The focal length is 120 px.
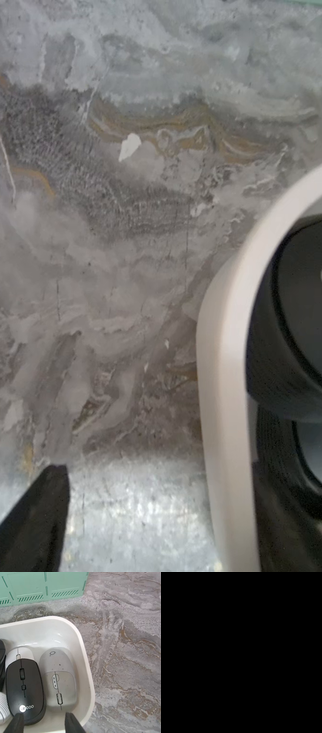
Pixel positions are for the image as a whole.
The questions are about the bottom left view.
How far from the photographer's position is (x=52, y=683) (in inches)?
7.34

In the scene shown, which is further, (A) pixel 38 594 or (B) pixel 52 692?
(A) pixel 38 594

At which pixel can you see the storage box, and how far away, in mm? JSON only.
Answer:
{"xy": [12, 627], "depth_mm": 179}

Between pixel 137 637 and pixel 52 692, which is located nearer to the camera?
pixel 52 692

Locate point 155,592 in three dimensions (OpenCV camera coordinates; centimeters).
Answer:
(15.9, -12.8, 32.5)

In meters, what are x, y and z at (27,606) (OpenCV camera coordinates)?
(-0.128, -0.106, 0.259)

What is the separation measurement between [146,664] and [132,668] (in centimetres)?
2.9

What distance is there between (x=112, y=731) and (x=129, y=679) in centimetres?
9.3

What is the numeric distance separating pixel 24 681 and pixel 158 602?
1.072 feet

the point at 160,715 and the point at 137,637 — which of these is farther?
the point at 137,637

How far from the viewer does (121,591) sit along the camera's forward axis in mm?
312

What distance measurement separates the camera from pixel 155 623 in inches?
11.91

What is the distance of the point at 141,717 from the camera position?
0.244 m

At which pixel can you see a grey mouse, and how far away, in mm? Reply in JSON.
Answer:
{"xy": [58, 680], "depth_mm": 190}

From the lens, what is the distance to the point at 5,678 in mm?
158

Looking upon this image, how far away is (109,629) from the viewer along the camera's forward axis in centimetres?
28.0

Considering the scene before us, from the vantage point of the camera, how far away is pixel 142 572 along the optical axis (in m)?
0.336

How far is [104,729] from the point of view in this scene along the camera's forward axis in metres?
0.225

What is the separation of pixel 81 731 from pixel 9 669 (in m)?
0.143

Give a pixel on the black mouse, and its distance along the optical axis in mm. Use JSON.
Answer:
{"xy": [24, 687], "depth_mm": 155}
